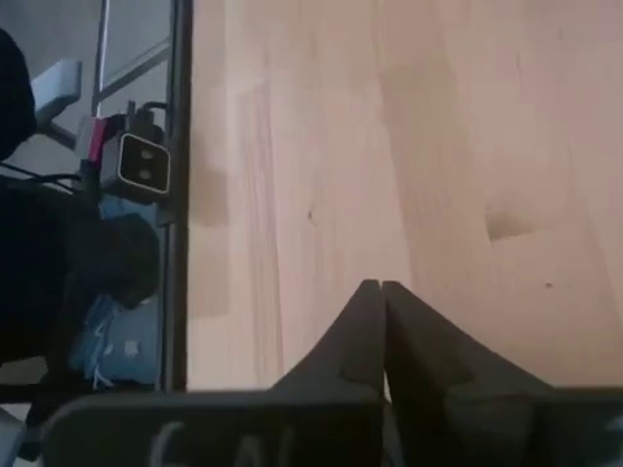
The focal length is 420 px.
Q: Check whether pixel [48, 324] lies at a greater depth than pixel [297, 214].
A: yep
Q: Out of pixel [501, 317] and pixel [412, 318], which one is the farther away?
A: pixel [501, 317]
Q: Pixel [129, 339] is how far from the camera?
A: around 69 centimeters
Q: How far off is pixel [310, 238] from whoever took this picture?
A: around 28 centimeters
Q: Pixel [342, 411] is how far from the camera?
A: around 4 centimeters
